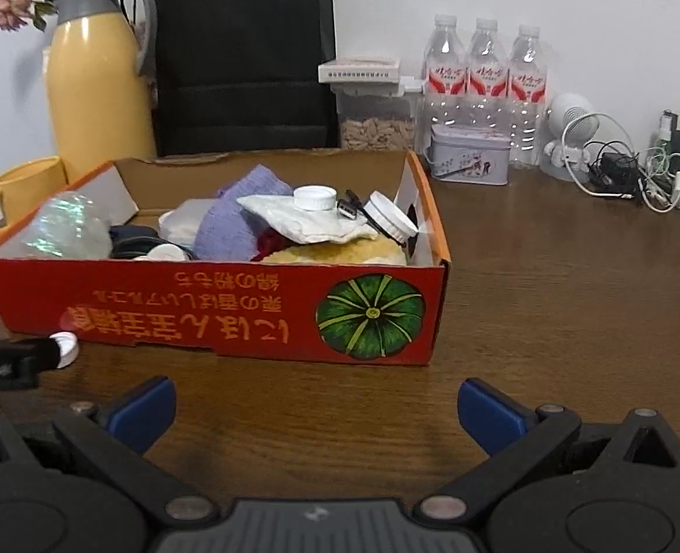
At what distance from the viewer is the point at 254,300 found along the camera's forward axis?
0.766 ft

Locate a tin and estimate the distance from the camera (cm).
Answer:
[470,157], 53.0 cm

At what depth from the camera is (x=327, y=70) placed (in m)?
0.478

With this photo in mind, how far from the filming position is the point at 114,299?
0.789 feet

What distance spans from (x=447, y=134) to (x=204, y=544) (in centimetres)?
55.3

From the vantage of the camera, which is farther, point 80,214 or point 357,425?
point 80,214

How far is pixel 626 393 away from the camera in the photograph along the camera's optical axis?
225mm

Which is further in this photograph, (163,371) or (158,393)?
(163,371)

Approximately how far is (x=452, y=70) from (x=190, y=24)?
0.378m

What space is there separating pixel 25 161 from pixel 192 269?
873 mm

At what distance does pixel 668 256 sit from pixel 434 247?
0.345m

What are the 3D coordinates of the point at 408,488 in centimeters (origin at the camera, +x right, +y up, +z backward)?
(3.3, -9.9, -18.4)

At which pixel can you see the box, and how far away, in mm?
(213, 319), 243 mm

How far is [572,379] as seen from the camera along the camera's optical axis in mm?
240

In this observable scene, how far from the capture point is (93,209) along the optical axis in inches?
10.14

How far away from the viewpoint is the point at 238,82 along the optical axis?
0.544m

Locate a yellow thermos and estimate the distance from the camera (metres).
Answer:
(99, 91), 0.431 metres

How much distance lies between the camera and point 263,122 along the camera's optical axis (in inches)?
22.24

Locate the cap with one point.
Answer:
(66, 346)

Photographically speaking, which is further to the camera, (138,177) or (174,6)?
(174,6)

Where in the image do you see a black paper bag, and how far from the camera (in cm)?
(248, 50), 52.0 cm

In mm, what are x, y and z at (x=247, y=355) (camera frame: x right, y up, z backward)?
(-57, -49, -260)
